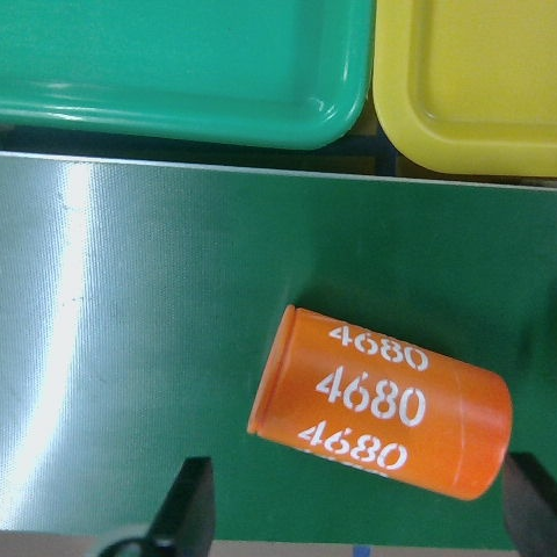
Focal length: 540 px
> Which way is the yellow tray at (507, 87) from the hand, and how far along each of the hand's axes? In mm, please. Roughly is fine. Just the number. Use signs: + is right and down and forward.
[+77, -135, +106]
> My hand camera: how far up or down to the green tray at (247, 72) from my aim? In mm, please. Roughly is fine. Just the number. Use signs: + is down.
-141
> Horizontally speaking, is the green tray at (247, 72) right of the tool tip? (yes/no)
No.
> Along the viewing direction, how far away is the green tray at (247, 72)? In mm, please. Roughly is fine. Just the number.
246
